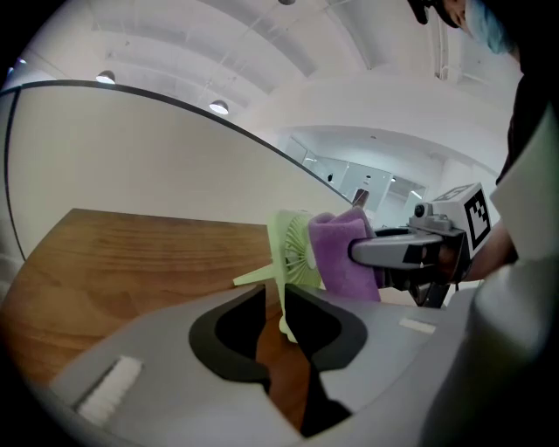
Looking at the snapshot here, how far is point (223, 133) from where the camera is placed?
0.907ft

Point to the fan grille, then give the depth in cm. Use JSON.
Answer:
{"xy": [297, 250], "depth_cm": 15.6}

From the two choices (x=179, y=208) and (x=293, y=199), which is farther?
(x=293, y=199)

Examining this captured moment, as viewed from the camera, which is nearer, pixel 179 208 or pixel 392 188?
pixel 179 208

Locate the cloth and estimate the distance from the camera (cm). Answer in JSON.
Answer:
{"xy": [341, 257], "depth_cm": 13.2}

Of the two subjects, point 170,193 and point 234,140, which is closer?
point 170,193

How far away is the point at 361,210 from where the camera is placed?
138 millimetres

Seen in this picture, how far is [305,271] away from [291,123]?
10.757ft

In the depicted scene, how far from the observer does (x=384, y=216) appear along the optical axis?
2937 millimetres

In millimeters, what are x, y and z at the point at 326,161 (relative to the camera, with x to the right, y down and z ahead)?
(1645, -1952, 3936)

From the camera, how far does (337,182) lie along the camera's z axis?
12.168ft

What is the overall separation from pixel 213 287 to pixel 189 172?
0.860 feet

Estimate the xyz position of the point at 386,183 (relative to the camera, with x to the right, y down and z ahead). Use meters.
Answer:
(2.886, -0.985, 2.772)

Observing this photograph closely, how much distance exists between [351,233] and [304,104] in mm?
3334

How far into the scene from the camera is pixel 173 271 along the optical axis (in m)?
0.156

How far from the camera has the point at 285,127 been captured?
2.645m

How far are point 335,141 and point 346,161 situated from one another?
716 mm

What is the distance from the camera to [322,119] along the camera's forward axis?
197.4 cm

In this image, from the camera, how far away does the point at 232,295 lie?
0.077 metres
